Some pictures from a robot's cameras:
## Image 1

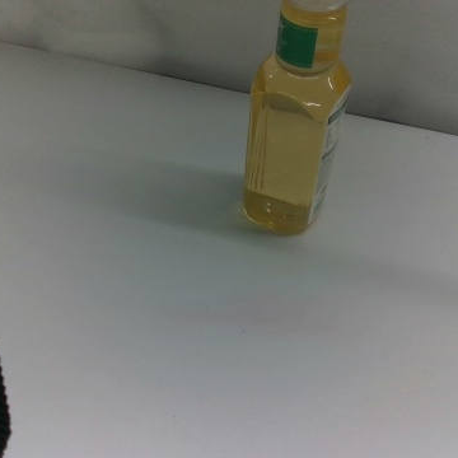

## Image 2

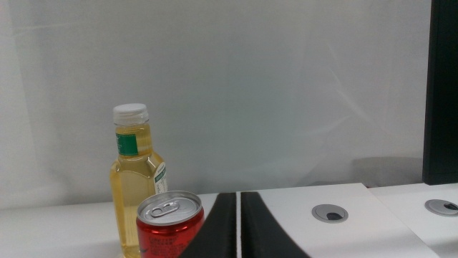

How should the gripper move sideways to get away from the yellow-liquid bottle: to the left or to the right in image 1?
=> left
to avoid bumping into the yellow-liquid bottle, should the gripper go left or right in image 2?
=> right
